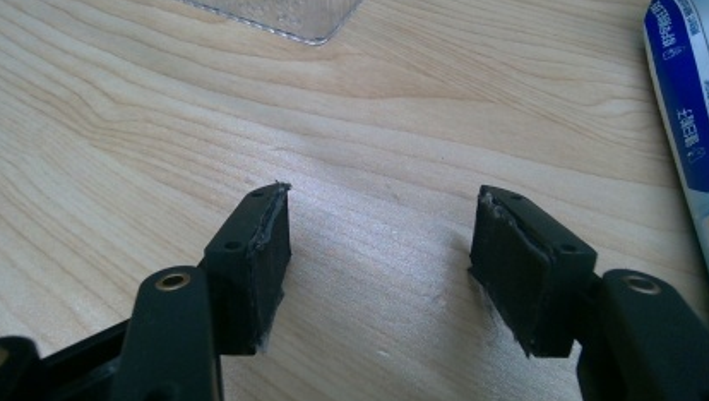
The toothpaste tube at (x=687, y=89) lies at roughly 12.2 cm from the camera.
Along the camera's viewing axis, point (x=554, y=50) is 15.3 cm out.
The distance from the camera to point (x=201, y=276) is 6.6 cm.
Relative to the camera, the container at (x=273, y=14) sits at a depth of 14.8 cm.
